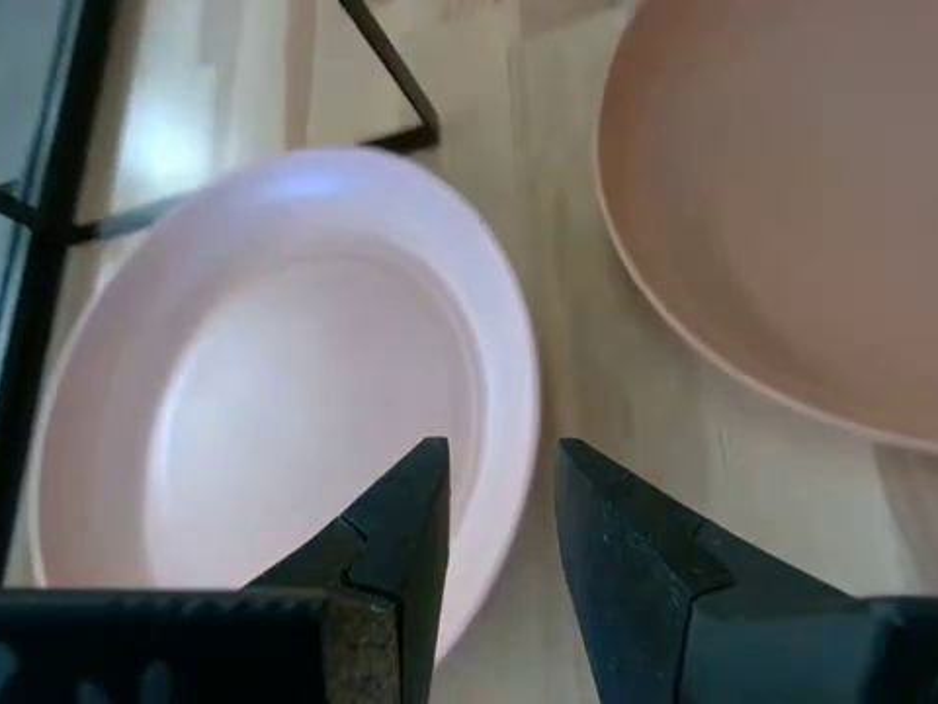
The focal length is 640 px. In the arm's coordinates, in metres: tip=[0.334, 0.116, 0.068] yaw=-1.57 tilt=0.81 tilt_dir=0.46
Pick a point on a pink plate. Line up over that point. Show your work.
Pink plate: at (301, 335)
Spot straight below the gripper: (611, 518)
Error right in the image ≈ -0.109 m
Error up in the image ≈ 0.072 m
Image right, in the arm's axes = (cos(yaw), sin(yaw)) = (cos(-1.57), sin(-1.57)) = (0.001, -1.000)
Image up, in the arm's axes = (-sin(yaw), cos(yaw)) = (1.000, 0.001)
Move = error right × image right + error up × image up = -0.109 × (0.001, -1.000) + 0.072 × (1.000, 0.001) = (0.072, 0.109) m
New position = tip + move = (0.334, 0.116) + (0.072, 0.109) = (0.406, 0.225) m
Distance to move = √(0.072² + 0.109²) = 0.131 m
Lined up already (within 0.02 m)? 0.131 ≥ 0.02, so no
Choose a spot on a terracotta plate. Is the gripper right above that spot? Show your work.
Terracotta plate: at (835, 133)
Spot straight below the gripper: (611, 518)
Error right in the image ≈ 0.076 m
Error up in the image ≈ 0.105 m
Image right, in the arm's axes = (cos(yaw), sin(yaw)) = (cos(-1.57), sin(-1.57)) = (0.001, -1.000)
Image up, in the arm's axes = (-sin(yaw), cos(yaw)) = (1.000, 0.001)
Move = error right × image right + error up × image up = 0.076 × (0.001, -1.000) + 0.105 × (1.000, 0.001) = (0.105, -0.076) m
New position = tip + move = (0.334, 0.116) + (0.105, -0.076) = (0.439, 0.040) m
Distance to move = √(0.105² + (-0.076)²) = 0.130 m
Lined up (within 0.02 m)? 0.130 ≥ 0.02, so no
